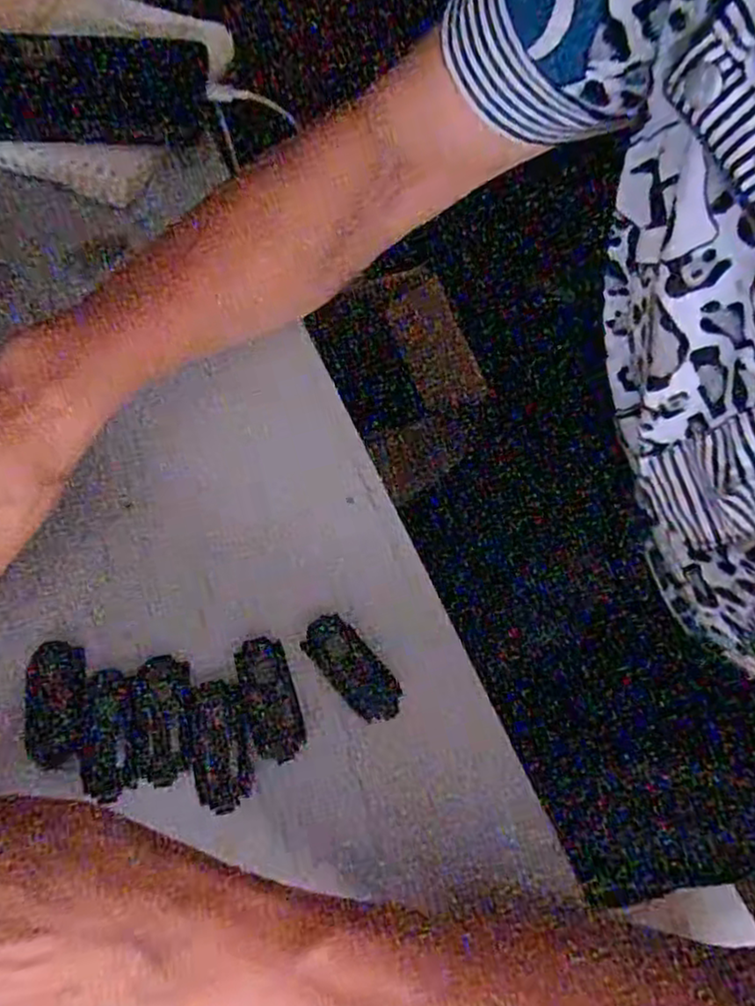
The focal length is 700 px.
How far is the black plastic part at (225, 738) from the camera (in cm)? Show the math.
Edges: (208, 680), (229, 813)
Physical size ≈ 5.6 cm
Apparent size = √((229 - 208)² + (813 - 680)²) = 135 px
Distance from the camera = focal length × physical size / apparent size = 700 × 5.6 / 135 = 29.0 cm
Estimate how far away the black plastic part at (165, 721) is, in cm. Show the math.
Edges: (162, 656), (162, 788)
Physical size ≈ 5.6 cm
Apparent size = 788 - 656 = 132 px
Distance from the camera = focal length × physical size / apparent size = 700 × 5.6 / 132 = 29.7 cm
